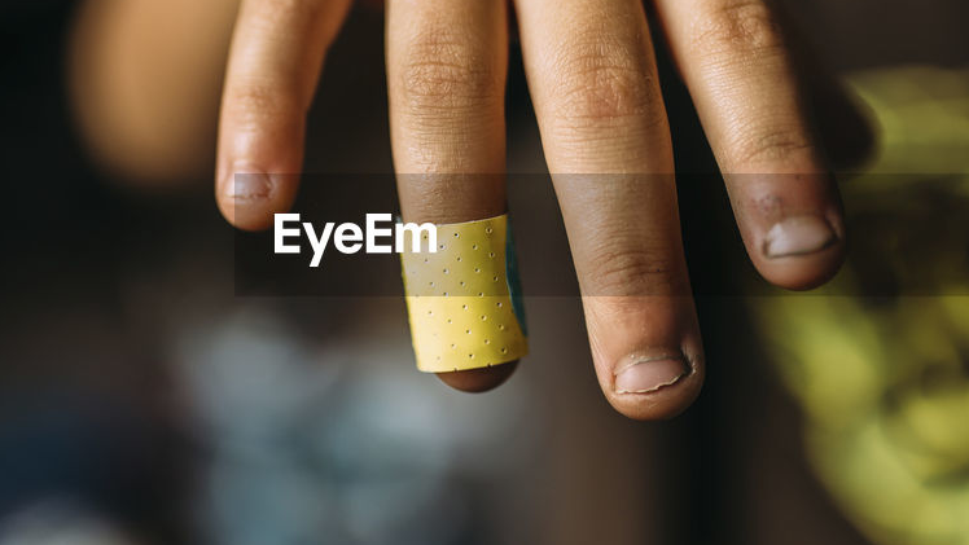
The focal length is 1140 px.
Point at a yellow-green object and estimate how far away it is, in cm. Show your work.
Position in the image: (465, 298)
Opposite edges: (460, 368), (470, 223)
Size in the image = sqrt((470 - 460)**2 + (368 - 223)**2) = 145 px
Physical size ~ 1.9 cm
Depth = focal length * physical size / size in the image = 1140 * 1.9 / 145 = 14.9 cm
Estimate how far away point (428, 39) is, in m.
0.150
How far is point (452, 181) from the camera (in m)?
0.145
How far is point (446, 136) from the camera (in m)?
0.146
